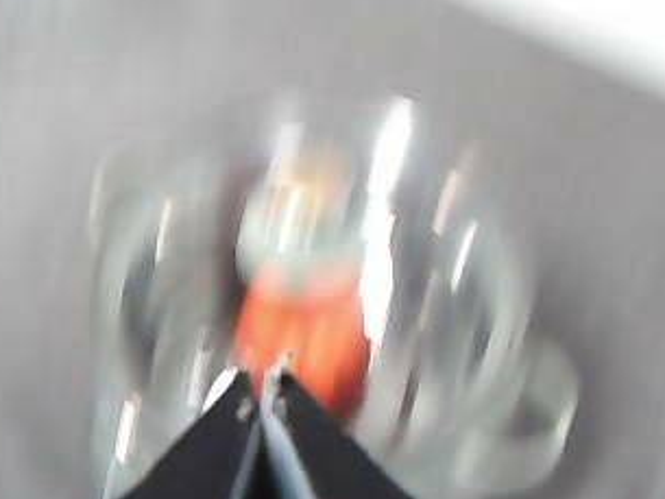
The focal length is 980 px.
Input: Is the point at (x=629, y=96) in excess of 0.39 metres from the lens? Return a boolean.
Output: true
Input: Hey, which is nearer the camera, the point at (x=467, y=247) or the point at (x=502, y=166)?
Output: the point at (x=467, y=247)
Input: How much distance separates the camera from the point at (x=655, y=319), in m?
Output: about 0.695 metres
